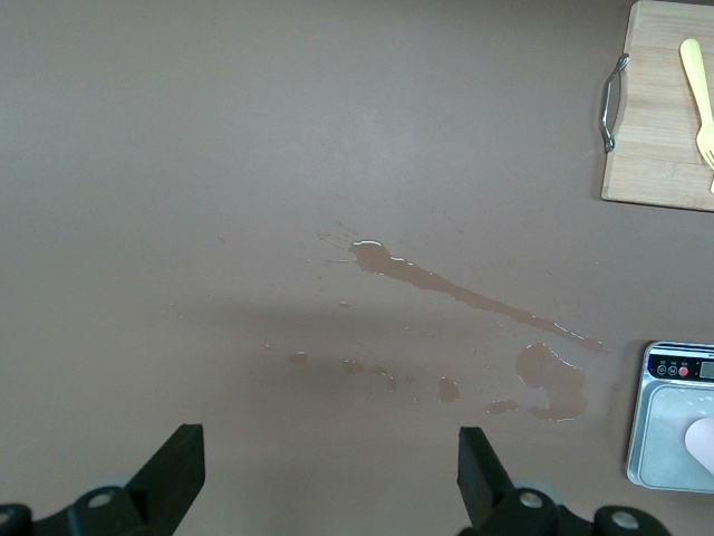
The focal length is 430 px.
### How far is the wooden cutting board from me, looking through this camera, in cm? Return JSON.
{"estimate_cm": 54.4}

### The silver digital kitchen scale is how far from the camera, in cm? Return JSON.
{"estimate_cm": 56.1}

